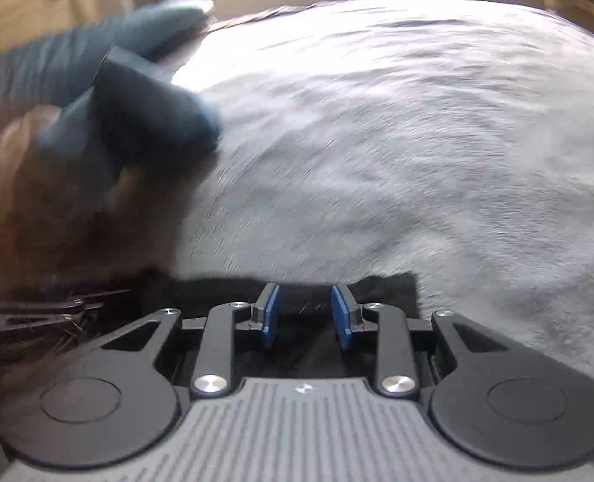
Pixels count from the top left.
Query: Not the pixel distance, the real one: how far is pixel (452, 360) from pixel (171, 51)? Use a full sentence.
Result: In the real scene, pixel (452, 360) and pixel (171, 51) are separated by 109.6 cm, point to point.
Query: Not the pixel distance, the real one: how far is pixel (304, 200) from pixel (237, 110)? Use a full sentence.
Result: In the real scene, pixel (304, 200) and pixel (237, 110) are separated by 23.5 cm, point to point.
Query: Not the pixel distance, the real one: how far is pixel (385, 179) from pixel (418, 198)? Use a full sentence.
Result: In the real scene, pixel (385, 179) and pixel (418, 198) are separated by 3.4 cm, point to point.
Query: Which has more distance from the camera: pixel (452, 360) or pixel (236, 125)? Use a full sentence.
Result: As for pixel (236, 125) and pixel (452, 360), the farther away is pixel (236, 125).
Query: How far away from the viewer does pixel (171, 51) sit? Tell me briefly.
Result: The photo places pixel (171, 51) at a depth of 83.6 cm.
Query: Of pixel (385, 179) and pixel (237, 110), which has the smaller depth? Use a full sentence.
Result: The nearer to the camera, of pixel (385, 179) and pixel (237, 110), is pixel (385, 179).
